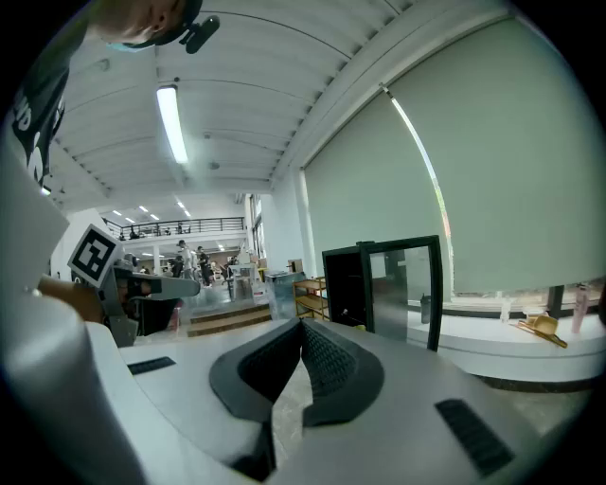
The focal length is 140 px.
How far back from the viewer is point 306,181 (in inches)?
94.04

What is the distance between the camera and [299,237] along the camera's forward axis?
231.9 cm

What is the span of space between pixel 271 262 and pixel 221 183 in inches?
91.50

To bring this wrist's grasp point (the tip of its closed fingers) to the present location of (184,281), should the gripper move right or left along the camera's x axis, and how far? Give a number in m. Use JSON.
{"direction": "left", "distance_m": 0.177}

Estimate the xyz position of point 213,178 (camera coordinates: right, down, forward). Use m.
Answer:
(-1.982, -1.463, 2.661)

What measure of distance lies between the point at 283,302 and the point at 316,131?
2496 mm

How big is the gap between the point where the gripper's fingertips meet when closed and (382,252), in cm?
58.6

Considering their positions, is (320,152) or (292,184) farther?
(292,184)

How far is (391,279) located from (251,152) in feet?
9.086

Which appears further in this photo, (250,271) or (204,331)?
(250,271)

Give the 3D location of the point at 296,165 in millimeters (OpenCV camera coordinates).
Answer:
(-128, -1450, 2389)

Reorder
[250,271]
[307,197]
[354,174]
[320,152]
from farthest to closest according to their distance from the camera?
[250,271] > [307,197] > [320,152] > [354,174]

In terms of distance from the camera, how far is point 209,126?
1426 millimetres

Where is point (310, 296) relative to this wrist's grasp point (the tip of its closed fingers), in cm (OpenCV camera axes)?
(9.9, 70.2, 194.1)

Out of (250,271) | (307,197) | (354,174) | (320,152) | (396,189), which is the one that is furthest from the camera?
(250,271)

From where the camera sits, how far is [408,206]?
1.046m

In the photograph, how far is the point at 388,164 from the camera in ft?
3.736

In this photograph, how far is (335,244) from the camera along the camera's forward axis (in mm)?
1893

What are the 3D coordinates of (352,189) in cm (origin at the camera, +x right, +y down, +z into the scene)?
(57.3, -64.9, 156.5)

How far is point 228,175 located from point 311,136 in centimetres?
198.6

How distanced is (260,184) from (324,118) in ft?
7.006

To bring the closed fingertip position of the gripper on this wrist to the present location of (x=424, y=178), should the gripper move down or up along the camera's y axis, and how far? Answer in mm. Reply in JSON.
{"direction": "up", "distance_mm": 590}

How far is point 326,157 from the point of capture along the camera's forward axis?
6.193 ft

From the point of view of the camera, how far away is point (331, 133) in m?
1.635

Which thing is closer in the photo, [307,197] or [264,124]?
[264,124]

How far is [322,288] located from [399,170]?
1.393 m

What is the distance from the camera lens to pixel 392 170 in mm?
1118
